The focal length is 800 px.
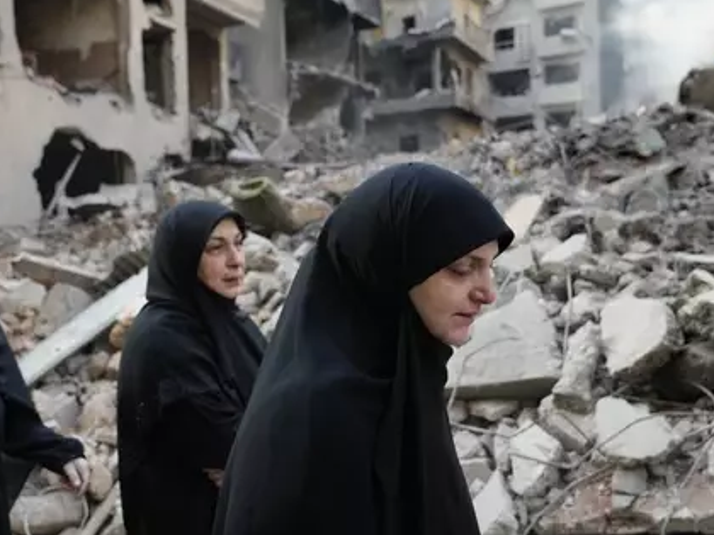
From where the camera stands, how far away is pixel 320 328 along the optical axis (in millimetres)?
1324

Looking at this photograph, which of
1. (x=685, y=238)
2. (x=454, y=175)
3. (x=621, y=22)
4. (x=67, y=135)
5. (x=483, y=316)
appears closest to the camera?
(x=454, y=175)

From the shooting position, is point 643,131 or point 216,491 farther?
point 643,131

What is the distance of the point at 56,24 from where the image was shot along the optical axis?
13.4 metres

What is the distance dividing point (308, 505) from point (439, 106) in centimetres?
2571

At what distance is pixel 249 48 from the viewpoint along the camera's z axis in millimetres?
20009

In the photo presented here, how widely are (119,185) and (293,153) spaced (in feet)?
18.6

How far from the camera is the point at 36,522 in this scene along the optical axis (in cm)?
325

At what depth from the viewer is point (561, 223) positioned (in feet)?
18.8

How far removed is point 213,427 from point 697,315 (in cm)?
207

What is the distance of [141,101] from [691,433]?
11.8 metres

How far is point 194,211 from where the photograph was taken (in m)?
2.31

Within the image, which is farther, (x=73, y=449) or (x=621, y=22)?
(x=621, y=22)

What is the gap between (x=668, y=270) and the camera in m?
4.83

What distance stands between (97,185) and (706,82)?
9840 mm

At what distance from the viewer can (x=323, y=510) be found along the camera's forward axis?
120 cm

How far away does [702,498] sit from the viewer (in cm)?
268

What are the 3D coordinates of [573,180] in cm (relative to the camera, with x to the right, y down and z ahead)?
(242, -97, 906)

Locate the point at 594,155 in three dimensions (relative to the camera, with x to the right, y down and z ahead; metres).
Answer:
(2.81, -1.33, 9.61)

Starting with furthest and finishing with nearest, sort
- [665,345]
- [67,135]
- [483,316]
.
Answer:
[67,135]
[483,316]
[665,345]

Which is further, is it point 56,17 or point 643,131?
point 56,17

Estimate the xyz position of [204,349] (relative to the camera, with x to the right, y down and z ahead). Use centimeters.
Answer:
(-43, 23, 223)

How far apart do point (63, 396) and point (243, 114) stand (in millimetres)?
14608
